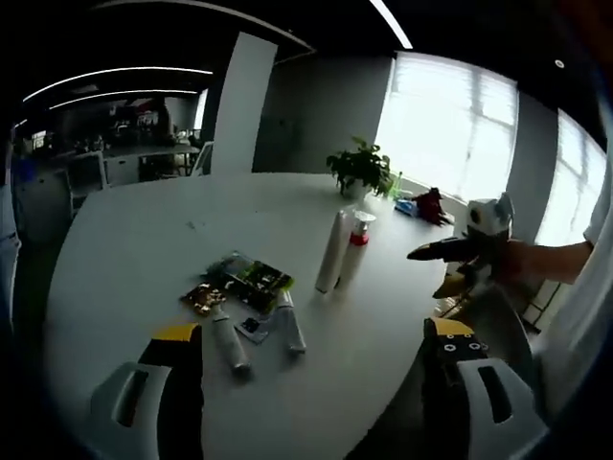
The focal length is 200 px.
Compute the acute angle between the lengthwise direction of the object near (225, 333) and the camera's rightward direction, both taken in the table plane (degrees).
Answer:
54°
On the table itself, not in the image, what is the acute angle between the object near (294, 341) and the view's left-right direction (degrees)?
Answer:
75°
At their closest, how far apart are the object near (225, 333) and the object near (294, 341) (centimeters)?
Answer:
6 cm
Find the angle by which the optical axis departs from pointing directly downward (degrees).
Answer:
65°
